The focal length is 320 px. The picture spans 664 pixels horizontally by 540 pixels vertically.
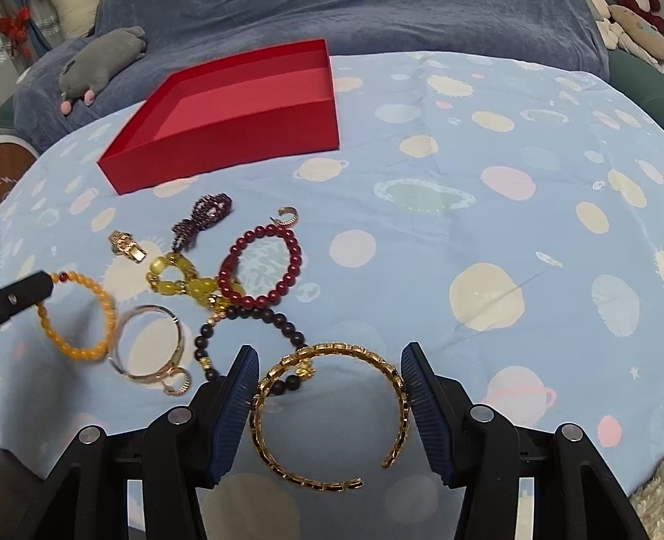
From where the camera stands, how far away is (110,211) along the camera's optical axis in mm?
275

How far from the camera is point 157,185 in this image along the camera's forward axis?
0.283 meters

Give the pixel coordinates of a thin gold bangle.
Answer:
[149, 345]

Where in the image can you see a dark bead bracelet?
(251,333)

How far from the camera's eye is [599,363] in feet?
0.441

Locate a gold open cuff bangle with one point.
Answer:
(328,417)

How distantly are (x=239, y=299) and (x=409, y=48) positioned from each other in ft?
2.930

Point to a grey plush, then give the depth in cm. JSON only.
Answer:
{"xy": [100, 58], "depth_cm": 77.8}

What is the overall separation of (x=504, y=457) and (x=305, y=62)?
49.1cm

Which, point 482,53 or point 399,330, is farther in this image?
point 482,53

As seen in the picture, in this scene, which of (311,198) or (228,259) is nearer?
(228,259)

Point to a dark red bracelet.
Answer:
[261,261]

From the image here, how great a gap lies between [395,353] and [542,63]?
1083mm

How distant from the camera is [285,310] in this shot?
0.184 meters

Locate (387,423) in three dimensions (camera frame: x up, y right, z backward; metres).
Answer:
(-0.073, 0.027, -0.140)

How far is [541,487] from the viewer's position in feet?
0.174

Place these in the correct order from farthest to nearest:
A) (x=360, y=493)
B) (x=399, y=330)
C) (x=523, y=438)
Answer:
(x=399, y=330) > (x=360, y=493) > (x=523, y=438)

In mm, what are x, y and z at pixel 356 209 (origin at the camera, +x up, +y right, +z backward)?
(43, 17, -225)

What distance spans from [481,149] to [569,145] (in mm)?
117

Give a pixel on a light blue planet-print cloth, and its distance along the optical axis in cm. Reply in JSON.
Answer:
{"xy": [485, 234], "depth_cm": 19.8}

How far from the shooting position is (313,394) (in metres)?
0.154

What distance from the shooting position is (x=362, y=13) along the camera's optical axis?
0.802m

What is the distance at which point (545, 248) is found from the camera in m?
0.185
